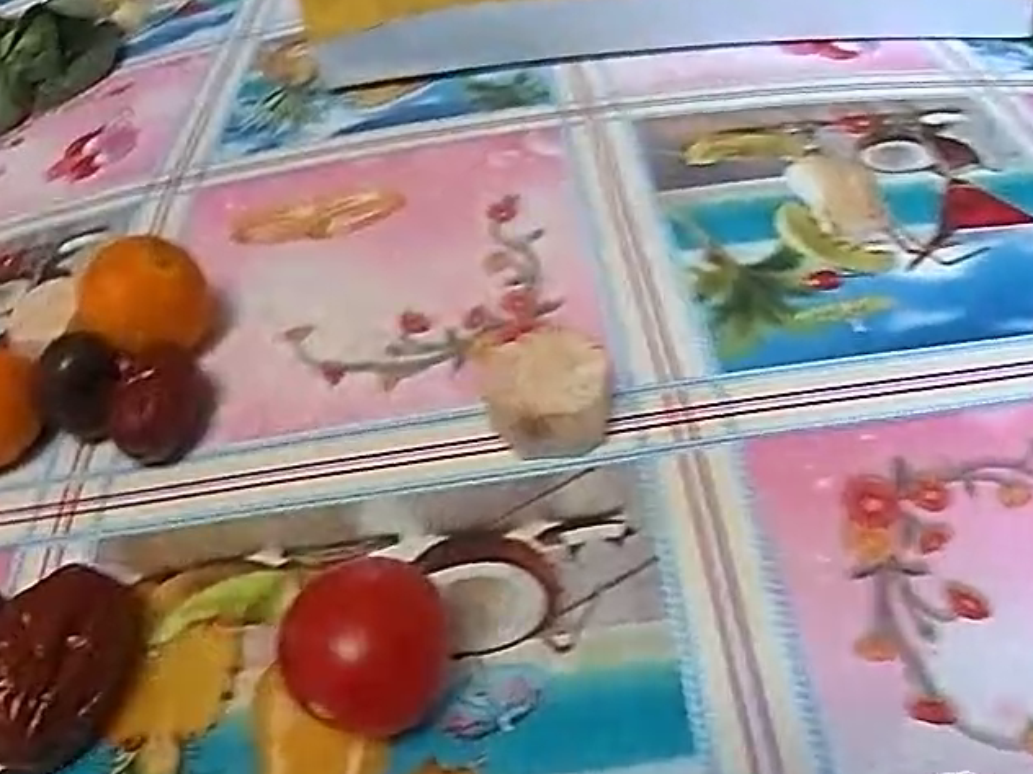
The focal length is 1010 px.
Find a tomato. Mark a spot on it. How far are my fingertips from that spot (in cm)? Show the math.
Where the fingertips would meet: pixel (492, 763), depth ≈ 12.9 cm
Tomato: pixel (366, 626), depth ≈ 16.1 cm
Ahead = object depth − fingertip depth = 16.1 − 12.9 = 3.2 cm
Right of the fingertips ≈ -2.0 cm
Down from the fingertips ≈ -1.4 cm
Total distance = √(ahead² + right² + down²) = √(3.2² + (-2.0)² + (-1.4)²) = 4.0 cm
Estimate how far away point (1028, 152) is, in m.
0.273
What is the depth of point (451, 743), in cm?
17.0
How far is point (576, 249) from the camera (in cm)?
26.7
